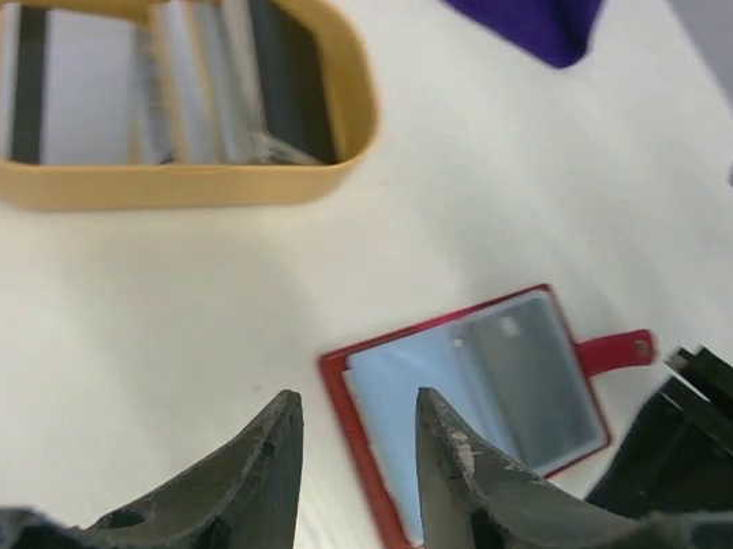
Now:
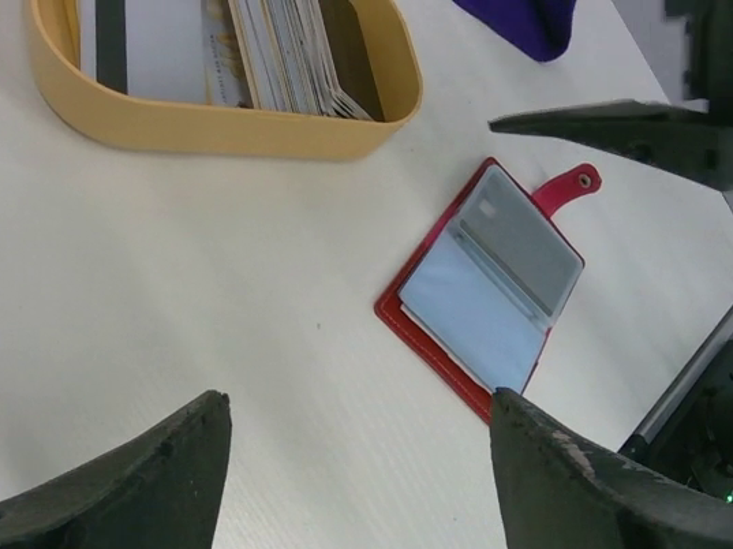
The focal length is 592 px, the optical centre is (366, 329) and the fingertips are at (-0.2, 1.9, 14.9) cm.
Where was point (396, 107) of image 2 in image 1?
[354, 140]
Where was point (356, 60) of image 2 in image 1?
[305, 93]
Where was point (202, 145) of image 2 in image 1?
[124, 202]
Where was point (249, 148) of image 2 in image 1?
[182, 199]
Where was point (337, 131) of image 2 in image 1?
[278, 178]
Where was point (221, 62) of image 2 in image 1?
[154, 107]
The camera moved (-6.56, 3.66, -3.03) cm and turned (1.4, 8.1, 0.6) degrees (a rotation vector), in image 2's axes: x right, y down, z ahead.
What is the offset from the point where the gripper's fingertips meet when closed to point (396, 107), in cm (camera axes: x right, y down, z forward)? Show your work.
Match in image 1: (354, 140)
Lens distortion: small
Corrected for the turn = (354, 140) rotated by (-1.4, -8.1, -0.6) degrees = (268, 154)
Parallax in x = 268 − 396 = -128 px
Pixels from centre = 268 − 366 = -98 px
Depth = (focal length × move right − pixels from centre × move ahead) / parallax = (592 × (-6.56) − (-98) × (-3.03)) / (-128) = (-3883.52 − 296.94) / (-128) = -4180.46 / (-128) = 32.7 cm
Right of the camera = (x − centre x) × depth / focal length = (396 − 366) × 32.7 / 592 = 1.7 cm
Down from the camera = (y − centre y) × depth / focal length = (107 − 329) × 32.7 / 592 = -12.3 cm
From the fingertips = (right, down, depth) − fingertips = (1.7, -12.3, 32.7) − (-0.2, 1.9, 14.9) = (1.9, -14.2, 17.8) cm
Would the fingertips close on that exact spot? no
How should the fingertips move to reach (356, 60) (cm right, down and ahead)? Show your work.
Match in image 1: (305, 93)
Lens distortion: small
Corrected for the turn = (305, 93) rotated by (-1.4, -8.1, -0.6) degrees = (217, 105)
Parallax in x = 217 − 356 = -139 px
Pixels from centre = 217 − 366 = -149 px
Depth = (focal length × move right − pixels from centre × move ahead) / parallax = (592 × (-6.56) − (-149) × (-3.03)) / (-139) = (-3883.52 − 451.47) / (-139) = -4334.99 / (-139) = 31.2 cm
Right of the camera = (x − centre x) × depth / focal length = (356 − 366) × 31.2 / 592 = -0.5 cm
Down from the camera = (y − centre y) × depth / focal length = (60 − 329) × 31.2 / 592 = -14.2 cm
From the fingertips = (right, down, depth) − fingertips = (-0.5, -14.2, 31.2) − (-0.2, 1.9, 14.9) = (-0.3, -16.1, 16.3) cm
Would the fingertips close on that exact spot? no
